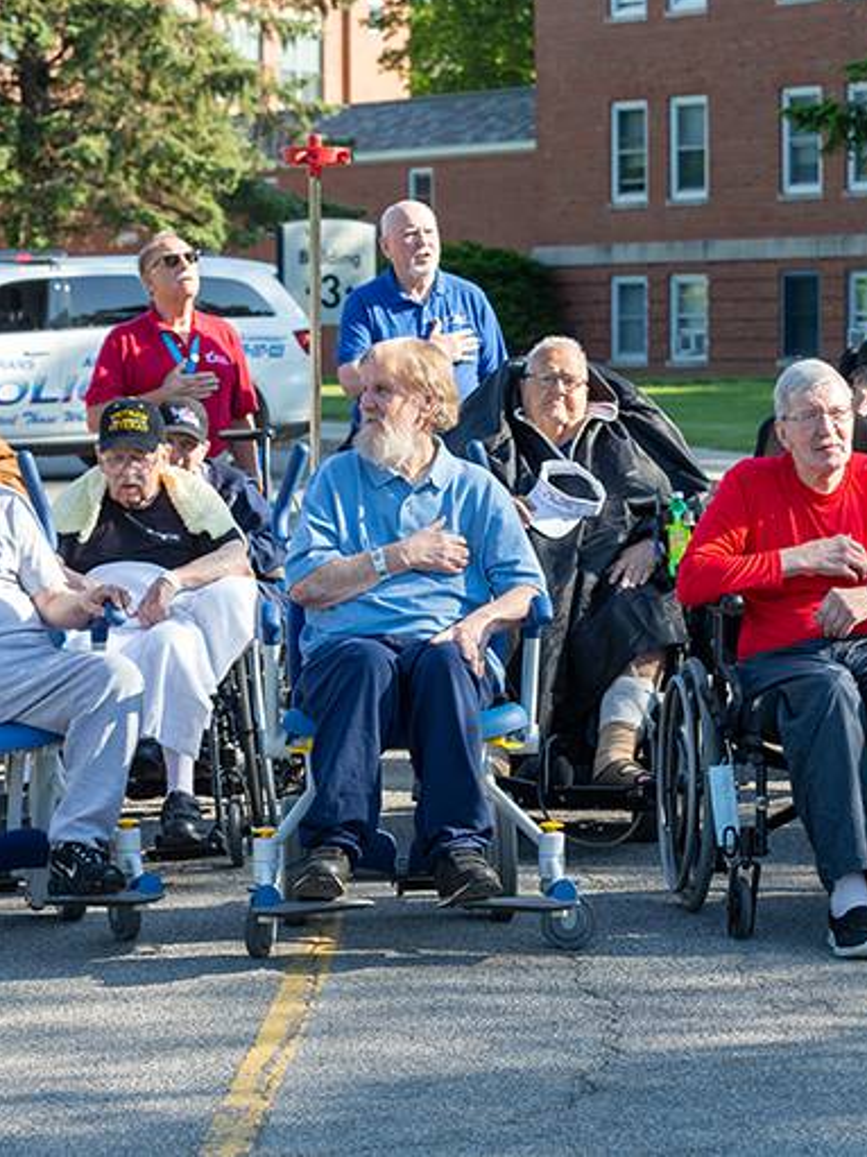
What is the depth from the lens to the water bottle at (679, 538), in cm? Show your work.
Opposite edges: (684, 495), (671, 575)
Physical size across the view ≈ 28.8 cm
Apparent size = √((684 - 671)² + (575 - 495)²) = 81 px
Focal length ≈ 2840 px
Depth = focal length · physical size / apparent size = 2840 · 28.8 / 81 = 1009.8 cm
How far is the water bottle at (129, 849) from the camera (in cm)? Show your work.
Opposite edges: (125, 817), (131, 881)
Physical size across the view ≈ 18.0 cm
Apparent size = √((131 - 125)² + (881 - 817)²) = 64 px
Depth = focal length · physical size / apparent size = 2840 · 18.0 / 64 = 798.8 cm
